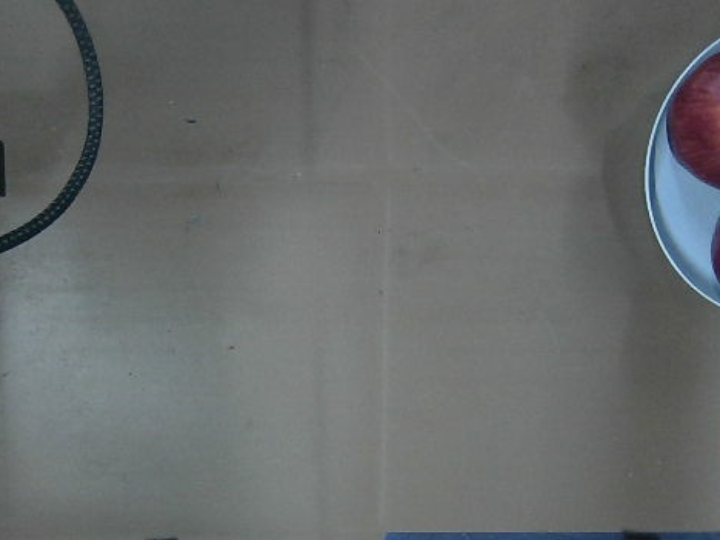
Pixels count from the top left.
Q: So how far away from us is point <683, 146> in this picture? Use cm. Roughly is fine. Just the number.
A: 41
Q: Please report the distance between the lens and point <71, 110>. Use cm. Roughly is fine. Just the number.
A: 43
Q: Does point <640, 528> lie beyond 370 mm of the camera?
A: yes
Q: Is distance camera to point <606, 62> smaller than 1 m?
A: yes
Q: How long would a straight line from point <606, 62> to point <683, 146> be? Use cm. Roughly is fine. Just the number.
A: 7
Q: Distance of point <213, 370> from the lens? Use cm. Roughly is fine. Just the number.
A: 45
